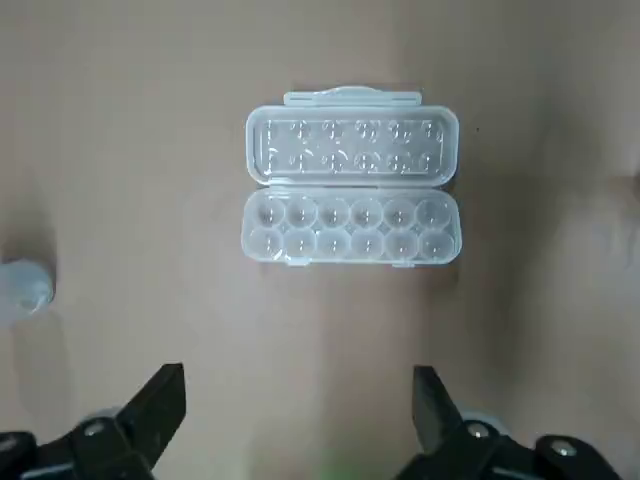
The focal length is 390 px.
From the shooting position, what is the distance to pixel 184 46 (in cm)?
55.6

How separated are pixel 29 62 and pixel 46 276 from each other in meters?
0.324

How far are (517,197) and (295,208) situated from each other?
0.330m

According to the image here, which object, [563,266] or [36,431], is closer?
[563,266]

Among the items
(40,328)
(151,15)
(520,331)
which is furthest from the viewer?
(40,328)

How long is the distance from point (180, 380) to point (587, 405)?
0.705 meters

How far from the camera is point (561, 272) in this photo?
23.04 inches

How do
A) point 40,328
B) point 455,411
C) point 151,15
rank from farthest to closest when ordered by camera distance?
point 40,328, point 151,15, point 455,411

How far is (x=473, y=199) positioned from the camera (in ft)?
1.889

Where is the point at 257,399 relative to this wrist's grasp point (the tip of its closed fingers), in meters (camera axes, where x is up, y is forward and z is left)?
(-0.205, 0.486, 0.098)

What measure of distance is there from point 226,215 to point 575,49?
1.811 ft

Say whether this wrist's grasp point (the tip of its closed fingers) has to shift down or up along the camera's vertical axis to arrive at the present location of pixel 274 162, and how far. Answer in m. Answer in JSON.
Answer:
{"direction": "up", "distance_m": 0.175}

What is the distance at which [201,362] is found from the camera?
0.637m

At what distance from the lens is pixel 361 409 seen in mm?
634

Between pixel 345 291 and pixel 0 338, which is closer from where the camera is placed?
pixel 345 291

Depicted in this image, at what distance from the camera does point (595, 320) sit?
59.4 centimetres

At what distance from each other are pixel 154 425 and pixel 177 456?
665mm

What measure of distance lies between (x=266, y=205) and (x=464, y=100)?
1.065 ft

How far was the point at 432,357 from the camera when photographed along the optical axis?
615 mm

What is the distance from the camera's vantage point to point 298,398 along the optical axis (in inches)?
25.09

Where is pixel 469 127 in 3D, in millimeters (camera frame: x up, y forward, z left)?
(171, 560, -214)

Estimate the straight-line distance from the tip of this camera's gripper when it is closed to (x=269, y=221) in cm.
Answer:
43.3

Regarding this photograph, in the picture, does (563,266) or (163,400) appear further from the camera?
(563,266)

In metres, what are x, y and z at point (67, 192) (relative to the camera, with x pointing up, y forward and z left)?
(0.083, 0.600, 0.396)

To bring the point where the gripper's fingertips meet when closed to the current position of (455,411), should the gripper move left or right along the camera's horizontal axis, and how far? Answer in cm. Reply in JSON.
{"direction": "right", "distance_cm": 4.5}

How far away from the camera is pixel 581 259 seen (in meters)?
0.581

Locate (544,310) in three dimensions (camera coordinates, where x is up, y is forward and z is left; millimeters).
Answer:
(-100, 595, -344)
